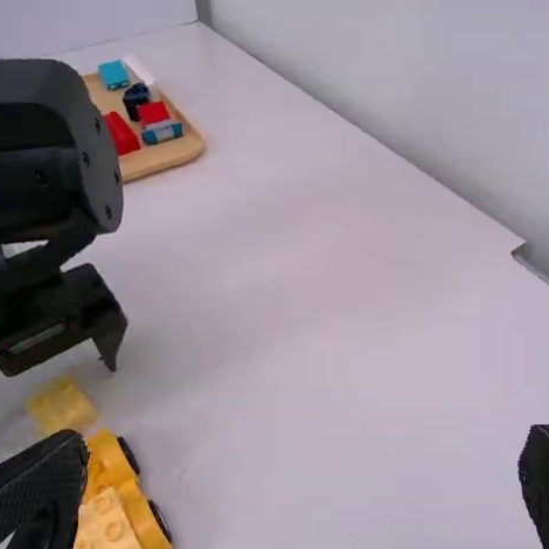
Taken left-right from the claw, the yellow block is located 16.6 cm left.
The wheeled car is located 20.8 cm from the end effector's fingertips.
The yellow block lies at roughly 31.1 cm from the camera.
